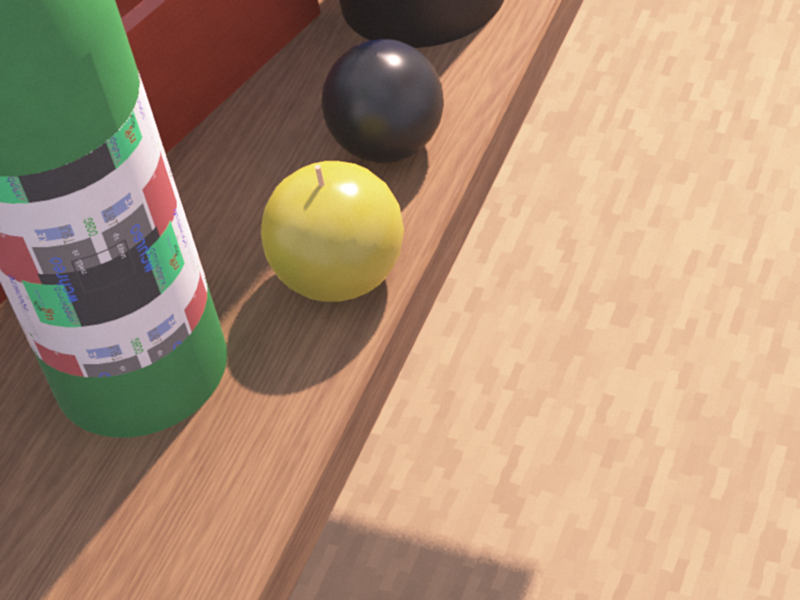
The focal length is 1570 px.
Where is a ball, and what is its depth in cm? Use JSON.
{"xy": [382, 101], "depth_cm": 70.2}
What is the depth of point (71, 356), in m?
0.61
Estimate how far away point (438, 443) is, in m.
1.48
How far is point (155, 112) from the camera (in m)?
0.75
